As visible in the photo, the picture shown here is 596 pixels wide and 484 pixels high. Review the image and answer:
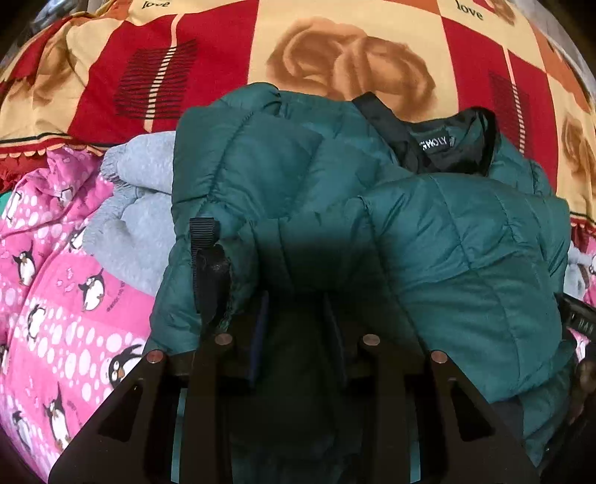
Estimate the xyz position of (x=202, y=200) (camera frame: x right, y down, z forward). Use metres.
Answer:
(-0.054, -0.025, 0.125)

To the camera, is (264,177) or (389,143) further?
(389,143)

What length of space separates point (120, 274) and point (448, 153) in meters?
0.32

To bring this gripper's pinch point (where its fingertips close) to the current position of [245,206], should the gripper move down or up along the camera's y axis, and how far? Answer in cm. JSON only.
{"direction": "up", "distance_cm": 5.5}

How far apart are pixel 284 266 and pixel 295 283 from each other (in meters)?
0.01

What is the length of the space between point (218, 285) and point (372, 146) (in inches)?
6.20

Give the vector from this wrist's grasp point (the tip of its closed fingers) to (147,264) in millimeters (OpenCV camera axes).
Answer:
(-118, -18, 25)

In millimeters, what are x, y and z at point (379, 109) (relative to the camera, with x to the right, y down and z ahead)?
(83, -134, 189)

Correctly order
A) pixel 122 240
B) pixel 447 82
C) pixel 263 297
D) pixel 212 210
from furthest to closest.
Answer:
1. pixel 447 82
2. pixel 122 240
3. pixel 212 210
4. pixel 263 297

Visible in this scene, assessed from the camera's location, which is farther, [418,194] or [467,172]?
[467,172]

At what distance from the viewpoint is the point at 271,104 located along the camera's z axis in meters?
0.16

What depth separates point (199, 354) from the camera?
0.207 feet

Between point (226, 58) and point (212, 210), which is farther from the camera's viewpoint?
point (226, 58)

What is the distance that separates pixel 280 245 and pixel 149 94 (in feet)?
0.99

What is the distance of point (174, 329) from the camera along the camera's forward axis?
102mm

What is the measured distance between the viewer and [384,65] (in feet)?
0.65

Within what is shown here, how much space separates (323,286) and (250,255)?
4.0 centimetres

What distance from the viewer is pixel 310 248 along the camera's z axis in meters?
0.11

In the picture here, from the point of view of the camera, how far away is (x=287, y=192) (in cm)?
13.1

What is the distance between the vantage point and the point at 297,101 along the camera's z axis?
0.18 meters

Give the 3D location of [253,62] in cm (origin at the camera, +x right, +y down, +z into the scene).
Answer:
(-5.2, -22.4, 21.5)

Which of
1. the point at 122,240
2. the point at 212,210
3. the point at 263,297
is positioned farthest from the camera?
the point at 122,240

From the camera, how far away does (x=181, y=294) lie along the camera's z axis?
0.347 ft

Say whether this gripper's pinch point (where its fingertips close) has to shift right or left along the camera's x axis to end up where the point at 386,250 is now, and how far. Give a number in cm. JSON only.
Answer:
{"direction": "right", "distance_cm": 5.0}

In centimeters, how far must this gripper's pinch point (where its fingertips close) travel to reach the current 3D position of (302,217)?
5.0

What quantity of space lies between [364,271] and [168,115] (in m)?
0.29

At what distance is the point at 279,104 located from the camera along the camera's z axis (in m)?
0.17
